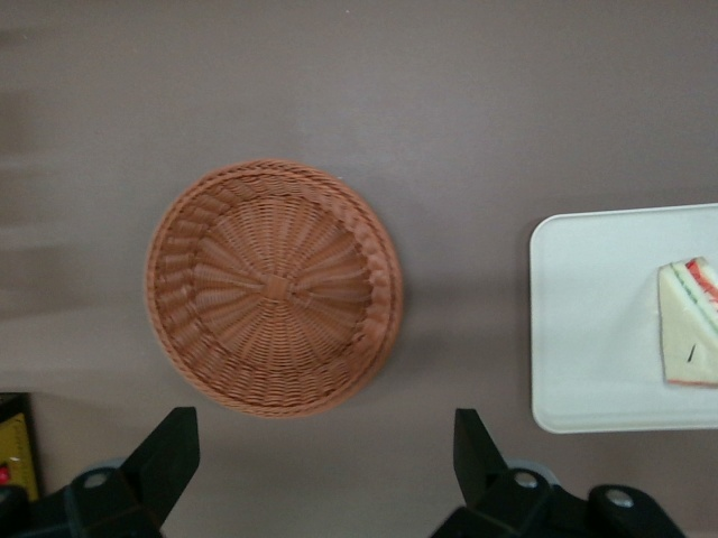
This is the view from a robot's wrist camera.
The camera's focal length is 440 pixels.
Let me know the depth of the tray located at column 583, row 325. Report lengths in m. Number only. 0.513
